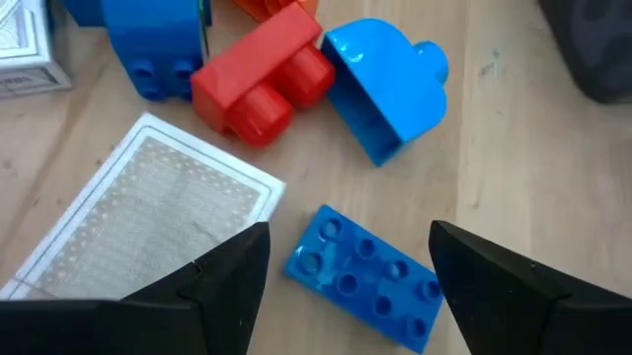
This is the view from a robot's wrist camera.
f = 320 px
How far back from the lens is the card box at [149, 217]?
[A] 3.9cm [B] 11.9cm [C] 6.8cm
[B] 11.9cm
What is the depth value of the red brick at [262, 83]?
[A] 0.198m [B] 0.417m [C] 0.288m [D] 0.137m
[D] 0.137m
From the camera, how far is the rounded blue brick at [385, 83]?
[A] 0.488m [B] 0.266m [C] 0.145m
[C] 0.145m
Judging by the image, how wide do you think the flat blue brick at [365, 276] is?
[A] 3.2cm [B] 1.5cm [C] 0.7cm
[A] 3.2cm
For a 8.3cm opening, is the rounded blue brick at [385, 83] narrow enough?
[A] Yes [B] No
[A] Yes
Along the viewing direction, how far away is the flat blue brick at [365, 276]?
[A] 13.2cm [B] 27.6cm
[A] 13.2cm
